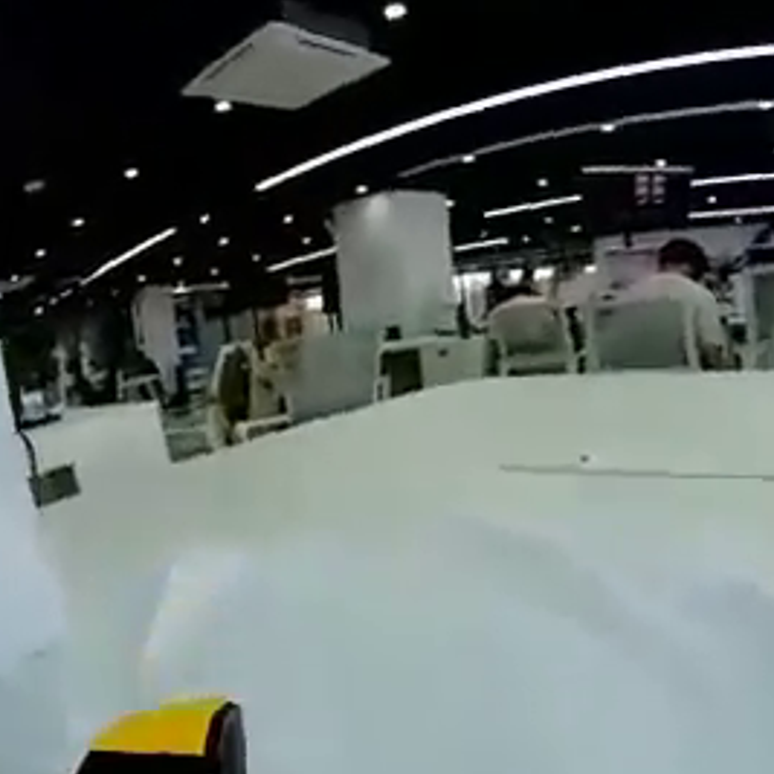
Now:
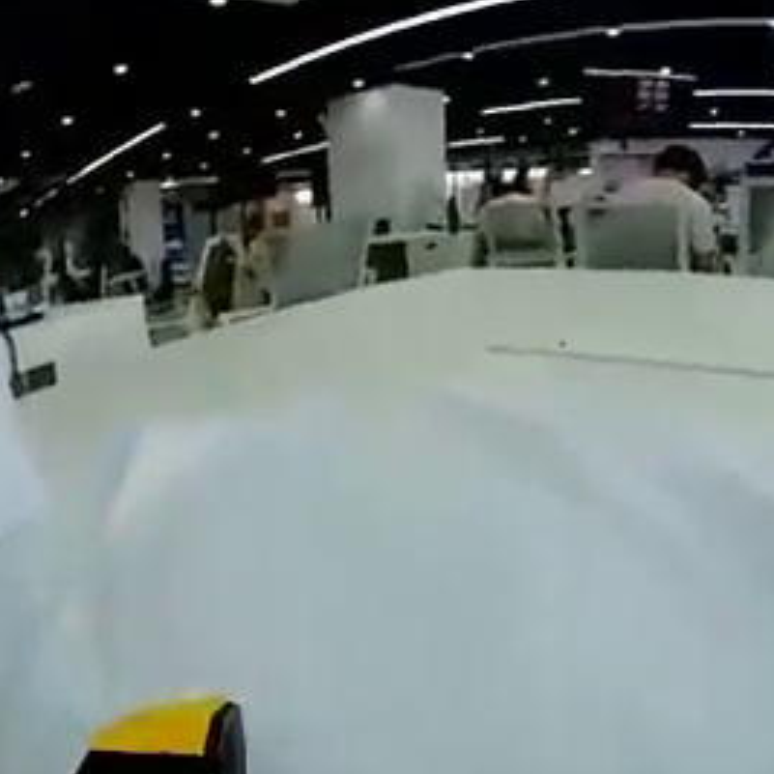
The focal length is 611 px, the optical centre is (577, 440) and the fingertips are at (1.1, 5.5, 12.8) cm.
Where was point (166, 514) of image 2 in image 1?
[194, 644]
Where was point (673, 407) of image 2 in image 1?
[699, 522]
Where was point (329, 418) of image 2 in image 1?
[359, 548]
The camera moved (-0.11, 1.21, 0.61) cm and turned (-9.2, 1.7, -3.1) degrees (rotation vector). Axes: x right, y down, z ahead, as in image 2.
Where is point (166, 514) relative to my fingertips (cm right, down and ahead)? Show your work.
Same point in image 1: (194, 644)
Lens distortion: too large to triangulate
Depth ≈ 21.5 cm
Right of the camera ≈ -17.4 cm
Down from the camera ≈ 3.1 cm
Offset = (right, down, depth) − fingertips = (-17.4, 3.1, 21.5) − (1.1, 5.5, 12.8) = (-18.5, -2.4, 8.7) cm
Between the fingers? no
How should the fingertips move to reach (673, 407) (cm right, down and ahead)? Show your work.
Same point in image 1: (699, 522)
Lens distortion: too large to triangulate
Depth ≈ 32.6 cm
Right of the camera = (x − centre x) × depth ÷ focal length = (673 − 577) × 32.6 ÷ 611 = 5.1 cm
Down from the camera = (y − centre y) × depth ÷ focal length = (407 − 440) × 32.6 ÷ 611 = -1.8 cm
Offset = (right, down, depth) − fingertips = (5.1, -1.8, 32.6) − (1.1, 5.5, 12.8) = (4.0, -7.3, 19.8) cm
Between the fingers? no
